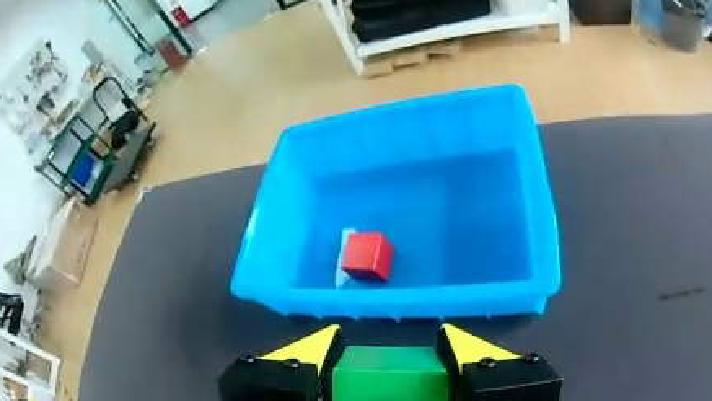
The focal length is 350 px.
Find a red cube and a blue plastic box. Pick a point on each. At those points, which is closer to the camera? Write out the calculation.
Red cube: at (367, 250), depth ≈ 26.1 cm
Blue plastic box: at (443, 173), depth ≈ 31.6 cm
Depths: 26.1 < 31.6
Answer: red cube
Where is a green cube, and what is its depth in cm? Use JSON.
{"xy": [390, 388], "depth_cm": 8.5}
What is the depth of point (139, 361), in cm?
30.5
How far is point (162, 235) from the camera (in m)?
0.42
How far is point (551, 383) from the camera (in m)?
0.07
